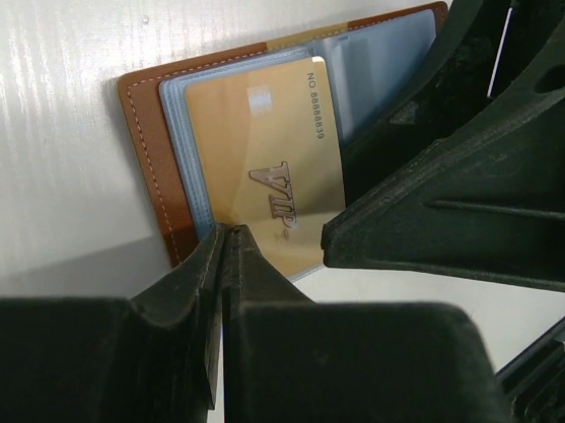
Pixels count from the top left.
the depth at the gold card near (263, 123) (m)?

Approximately 0.145 metres

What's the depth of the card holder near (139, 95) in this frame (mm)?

Approximately 130 millimetres

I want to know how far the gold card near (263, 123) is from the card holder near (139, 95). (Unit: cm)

Approximately 4.4 centimetres

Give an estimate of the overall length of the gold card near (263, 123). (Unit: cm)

Approximately 8.3 centimetres

